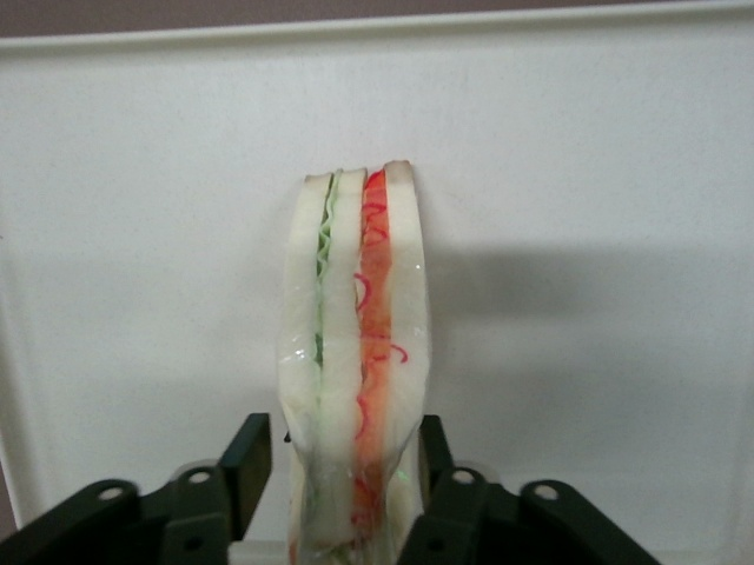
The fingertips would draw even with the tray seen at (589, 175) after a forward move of 4.4 cm.
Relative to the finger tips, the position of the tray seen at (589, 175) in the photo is higher.
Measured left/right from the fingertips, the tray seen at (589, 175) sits 10.1 cm right.
